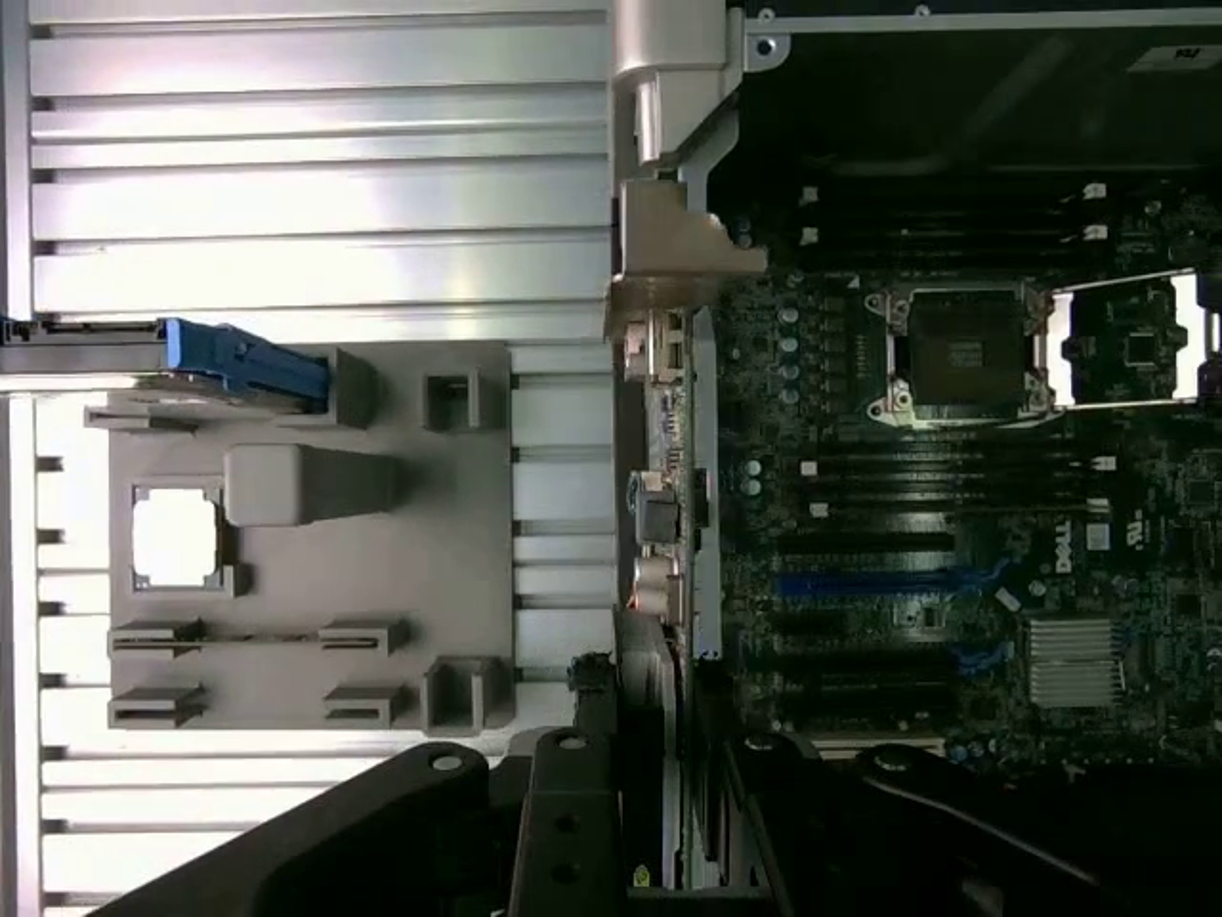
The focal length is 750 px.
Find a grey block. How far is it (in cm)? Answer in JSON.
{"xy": [277, 482], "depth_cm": 26.2}
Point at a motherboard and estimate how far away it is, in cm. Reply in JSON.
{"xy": [969, 419], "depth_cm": 38.3}
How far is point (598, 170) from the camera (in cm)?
40.5
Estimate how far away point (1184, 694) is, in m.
0.381
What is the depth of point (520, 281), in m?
0.407
